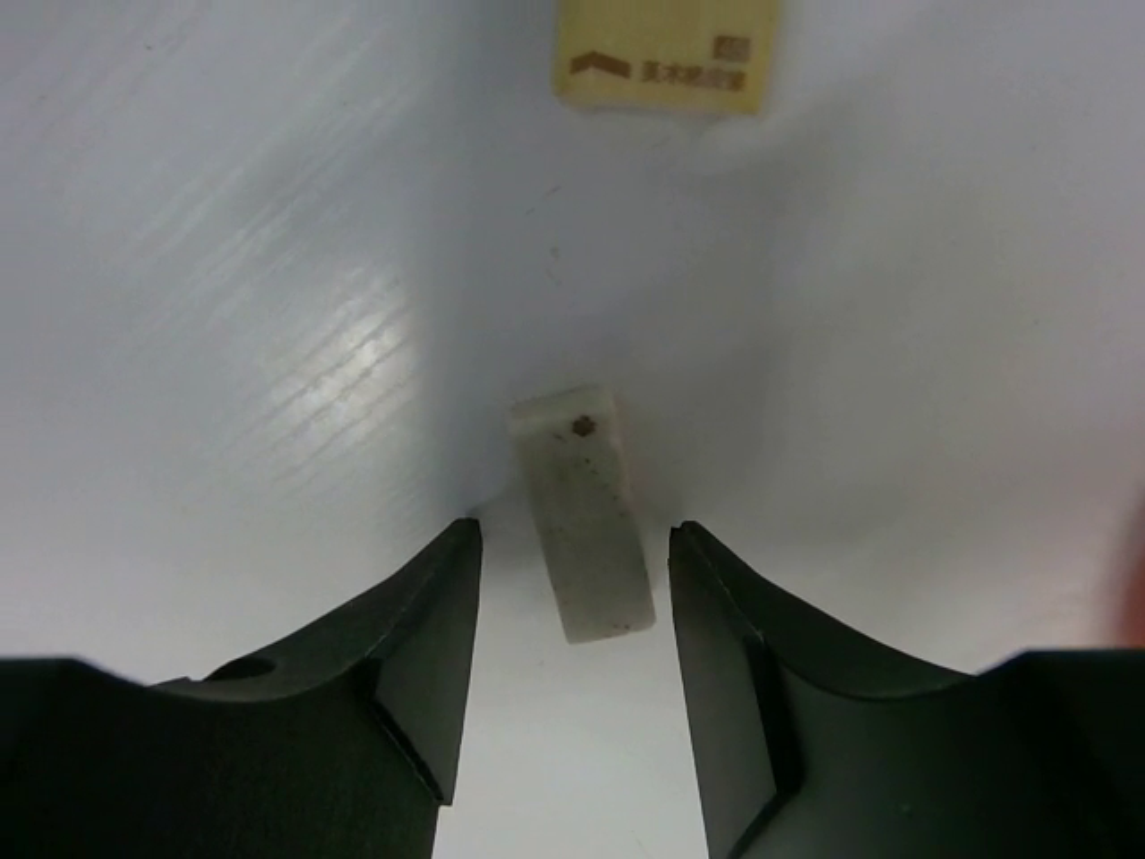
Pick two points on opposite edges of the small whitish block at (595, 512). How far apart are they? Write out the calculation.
Actual size ≈ 2.0 cm
Opposite edges: (533, 526), (633, 504)
Size in pixels = sqrt((633 - 533)^2 + (526 - 504)^2) = 102 px
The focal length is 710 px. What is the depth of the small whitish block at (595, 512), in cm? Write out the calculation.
Depth = focal length * actual size / size in pixels = 710 * 2.0 / 102 = 13.9 cm
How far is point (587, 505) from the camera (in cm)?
13.8
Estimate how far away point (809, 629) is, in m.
0.088
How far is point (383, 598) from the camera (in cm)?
10.0
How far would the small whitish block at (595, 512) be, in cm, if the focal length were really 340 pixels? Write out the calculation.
Depth = focal length * actual size / size in pixels = 340 * 2.0 / 102 = 6.7 cm
